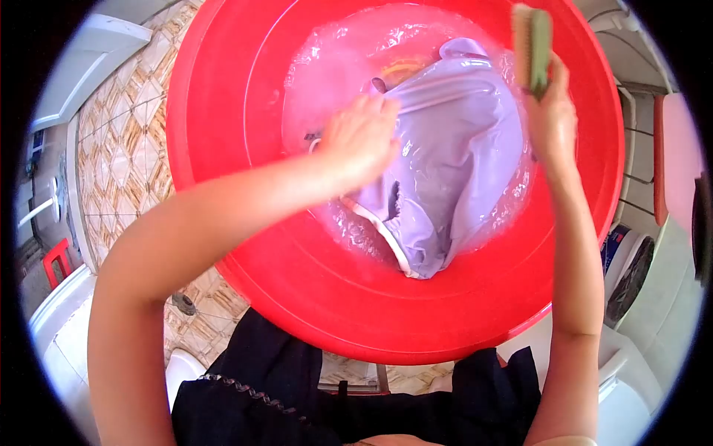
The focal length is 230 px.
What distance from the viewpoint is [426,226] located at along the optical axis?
0.377m

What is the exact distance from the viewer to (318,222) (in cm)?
38.0

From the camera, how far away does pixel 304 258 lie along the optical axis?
31.1cm

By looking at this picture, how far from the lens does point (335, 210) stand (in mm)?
378

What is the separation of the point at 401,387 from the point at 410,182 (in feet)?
2.344

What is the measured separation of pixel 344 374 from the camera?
623 mm

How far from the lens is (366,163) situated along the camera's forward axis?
0.707 ft

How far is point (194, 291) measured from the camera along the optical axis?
497 millimetres

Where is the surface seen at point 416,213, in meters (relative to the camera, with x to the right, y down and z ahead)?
(0.088, -0.028, 0.366)

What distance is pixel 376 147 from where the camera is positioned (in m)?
0.217

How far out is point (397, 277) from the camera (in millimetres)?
391

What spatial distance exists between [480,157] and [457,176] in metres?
0.055

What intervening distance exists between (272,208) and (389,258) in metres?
0.268

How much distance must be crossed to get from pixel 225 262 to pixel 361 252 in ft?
0.789

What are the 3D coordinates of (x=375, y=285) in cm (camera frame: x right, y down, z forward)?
(2.0, 8.8, 35.8)

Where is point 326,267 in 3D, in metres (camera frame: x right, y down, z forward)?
(-0.054, 0.054, 0.332)
